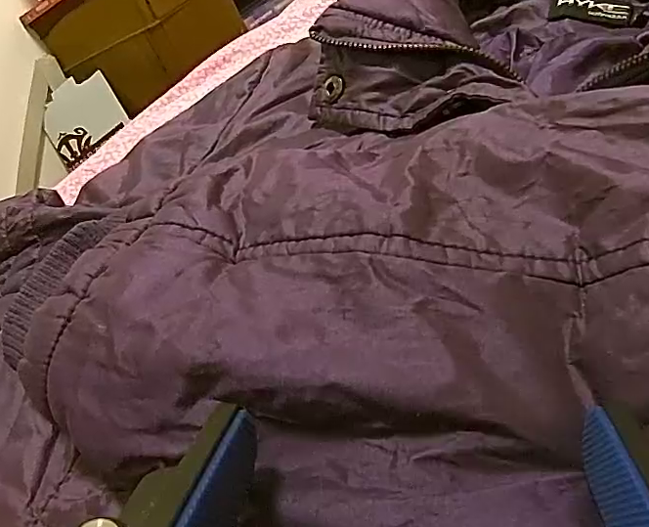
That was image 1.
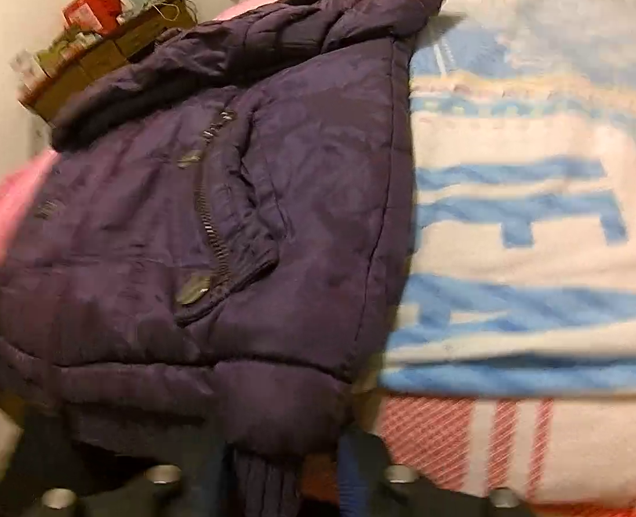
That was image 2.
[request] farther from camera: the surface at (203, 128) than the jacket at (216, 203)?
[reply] Yes
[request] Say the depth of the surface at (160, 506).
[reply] 57 mm
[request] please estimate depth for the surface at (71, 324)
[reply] 135 mm
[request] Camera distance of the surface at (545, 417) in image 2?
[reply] 85 mm
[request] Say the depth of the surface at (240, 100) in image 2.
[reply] 222 mm
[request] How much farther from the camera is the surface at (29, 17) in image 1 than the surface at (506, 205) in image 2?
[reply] 1406 mm
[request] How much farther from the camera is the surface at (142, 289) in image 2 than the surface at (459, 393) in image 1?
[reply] 34 mm
